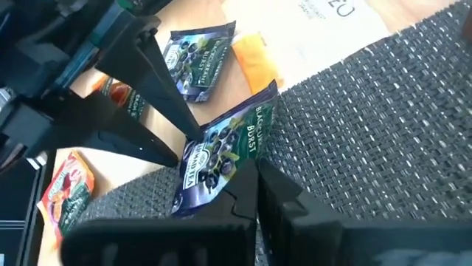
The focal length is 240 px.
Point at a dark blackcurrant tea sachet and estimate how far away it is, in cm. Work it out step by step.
Location: (220, 151)
Endpoints: (175, 195), (277, 93)
Apparent span = √((277 - 175)² + (195 - 93)²) = 144 px
Physical span ≈ 8.9 cm
Depth = focal length × physical span / apparent span = 240 × 8.9 / 144 = 14.8 cm
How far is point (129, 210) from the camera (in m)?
0.17
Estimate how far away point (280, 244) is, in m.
0.07
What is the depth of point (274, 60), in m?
0.15
